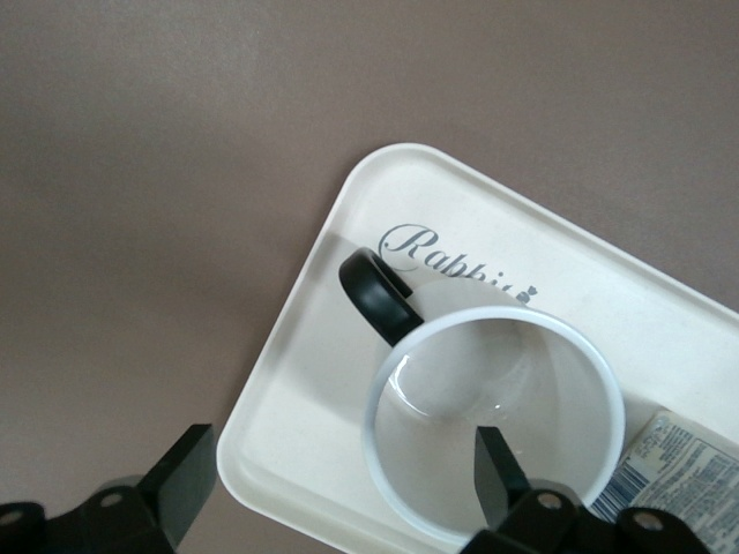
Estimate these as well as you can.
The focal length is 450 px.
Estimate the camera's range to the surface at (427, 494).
~18.2 centimeters
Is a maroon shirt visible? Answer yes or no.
no
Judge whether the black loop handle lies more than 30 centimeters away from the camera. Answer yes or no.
no
